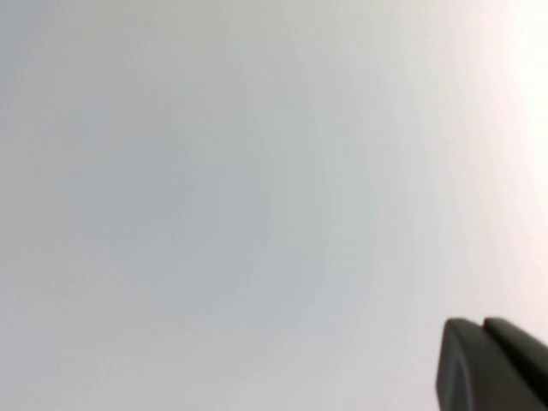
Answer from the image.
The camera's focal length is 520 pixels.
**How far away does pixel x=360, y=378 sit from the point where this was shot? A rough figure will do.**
That's 47 cm.

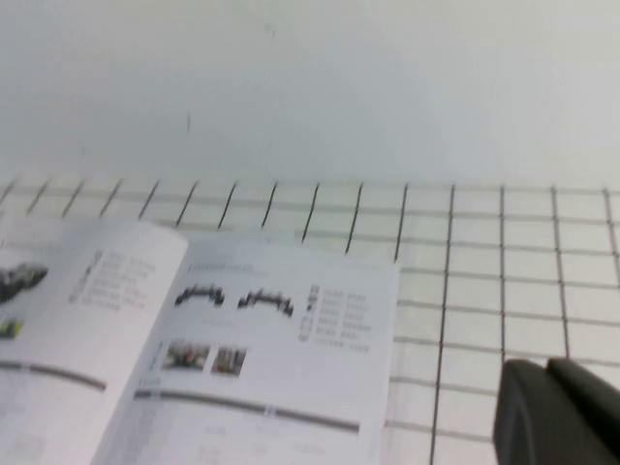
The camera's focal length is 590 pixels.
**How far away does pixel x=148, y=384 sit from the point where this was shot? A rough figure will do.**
That's 47 cm.

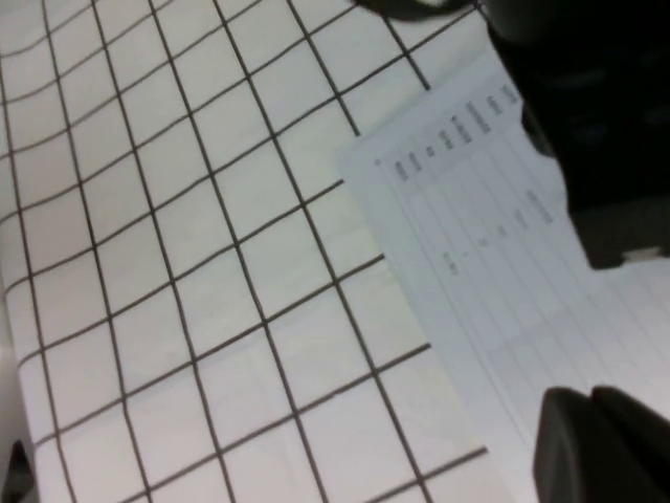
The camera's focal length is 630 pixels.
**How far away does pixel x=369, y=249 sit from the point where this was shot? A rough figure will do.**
That's 29 cm.

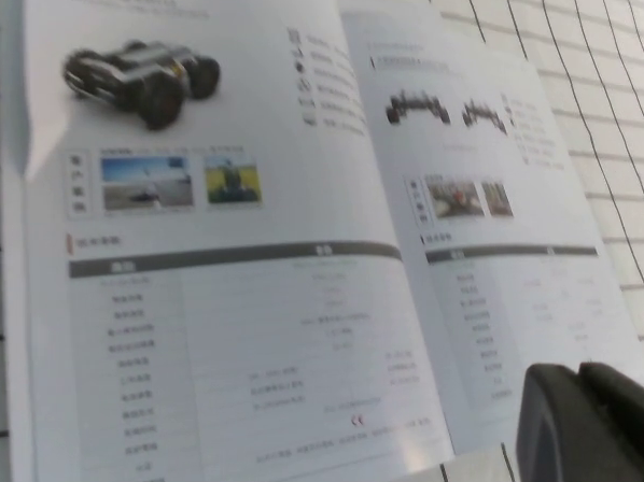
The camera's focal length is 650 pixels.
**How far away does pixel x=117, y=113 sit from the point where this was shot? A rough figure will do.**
That's 32 cm.

